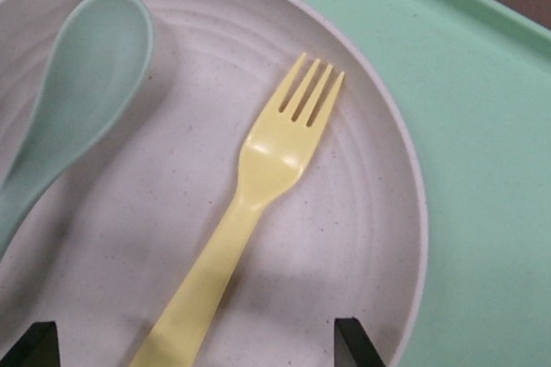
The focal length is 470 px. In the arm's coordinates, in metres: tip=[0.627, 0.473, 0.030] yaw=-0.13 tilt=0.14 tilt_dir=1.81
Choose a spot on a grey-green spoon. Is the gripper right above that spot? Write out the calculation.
Grey-green spoon: pixel (44, 152)
Spot straight below the gripper: (202, 311)
Error right in the picture: about -0.055 m
Error up in the picture: about 0.062 m
Picture right, in the arm's axes = (cos(yaw), sin(yaw)) = (cos(-0.13), sin(-0.13)) = (0.992, -0.130)
Picture up, in the arm's axes = (-sin(yaw), cos(yaw)) = (0.130, 0.992)
Move = error right * picture right + error up * picture up = -0.055 * (0.992, -0.130) + 0.062 * (0.130, 0.992) = (-0.046, 0.069) m
Target = tip + move = (0.627, 0.473) + (-0.046, 0.069) = (0.581, 0.542) m
Length of the move = sqrt((-0.046)^2 + 0.069^2) = 0.083 m
Lined up (within 0.02 m)? 0.083 >= 0.02, so no
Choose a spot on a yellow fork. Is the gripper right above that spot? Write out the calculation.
Yellow fork: pixel (231, 242)
Spot straight below the gripper: (202, 311)
Error right in the picture: about 0.013 m
Error up in the picture: about 0.027 m
Picture right, in the arm's axes = (cos(yaw), sin(yaw)) = (cos(-0.13), sin(-0.13)) = (0.992, -0.130)
Picture up, in the arm's axes = (-sin(yaw), cos(yaw)) = (0.130, 0.992)
Move = error right * picture right + error up * picture up = 0.013 * (0.992, -0.130) + 0.027 * (0.130, 0.992) = (0.016, 0.025) m
Target = tip + move = (0.627, 0.473) + (0.016, 0.025) = (0.643, 0.498) m
Length of the move = sqrt(0.016^2 + 0.025^2) = 0.030 m
Lined up (within 0.02 m)? 0.030 >= 0.02, so no
